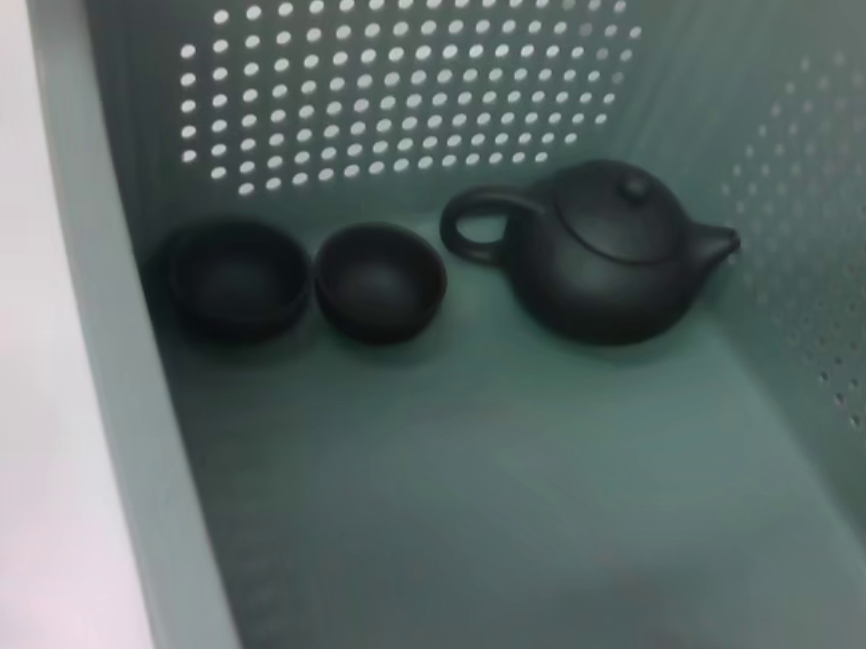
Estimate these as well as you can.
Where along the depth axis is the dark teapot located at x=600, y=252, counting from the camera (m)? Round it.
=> about 0.36 meters
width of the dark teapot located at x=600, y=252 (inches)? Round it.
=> about 3 inches
